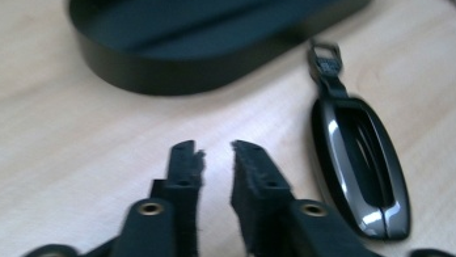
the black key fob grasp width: 3.7cm.
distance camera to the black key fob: 13.9cm.
